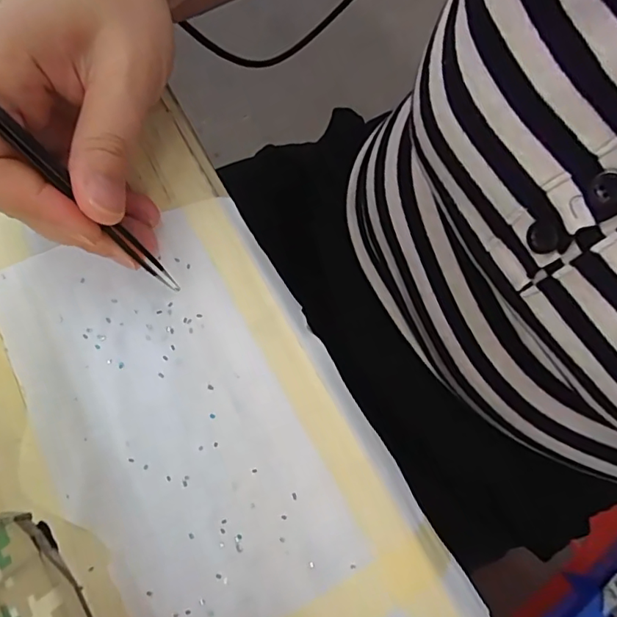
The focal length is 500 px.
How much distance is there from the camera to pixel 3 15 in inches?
5.56

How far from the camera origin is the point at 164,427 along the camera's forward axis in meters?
0.18

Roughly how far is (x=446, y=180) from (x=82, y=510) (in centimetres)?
19.6

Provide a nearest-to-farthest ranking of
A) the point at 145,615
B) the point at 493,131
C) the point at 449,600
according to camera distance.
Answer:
the point at 145,615 → the point at 449,600 → the point at 493,131

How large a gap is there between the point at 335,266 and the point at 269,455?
0.21m

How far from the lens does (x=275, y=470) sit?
0.18 metres

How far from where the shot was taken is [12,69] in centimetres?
13.9

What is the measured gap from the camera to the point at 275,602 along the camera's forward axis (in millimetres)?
167

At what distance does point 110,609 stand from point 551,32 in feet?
0.78

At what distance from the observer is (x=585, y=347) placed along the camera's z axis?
0.676 feet

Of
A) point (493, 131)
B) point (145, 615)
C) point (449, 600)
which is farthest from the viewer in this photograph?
point (493, 131)

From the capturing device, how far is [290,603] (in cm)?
16.8

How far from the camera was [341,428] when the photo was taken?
19.3cm

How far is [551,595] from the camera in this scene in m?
0.53

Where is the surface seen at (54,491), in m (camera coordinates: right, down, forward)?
(-0.089, 0.063, 0.163)

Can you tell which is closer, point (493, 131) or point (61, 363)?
point (61, 363)

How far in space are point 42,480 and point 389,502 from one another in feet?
0.40

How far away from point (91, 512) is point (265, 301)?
0.10 meters

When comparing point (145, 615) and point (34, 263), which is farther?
point (34, 263)

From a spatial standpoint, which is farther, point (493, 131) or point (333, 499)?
point (493, 131)

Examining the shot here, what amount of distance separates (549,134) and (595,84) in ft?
0.06

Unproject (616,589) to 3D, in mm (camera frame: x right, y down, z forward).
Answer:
(220, 208, 425)

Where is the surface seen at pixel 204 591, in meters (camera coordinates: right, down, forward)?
(-0.036, 0.093, 0.164)
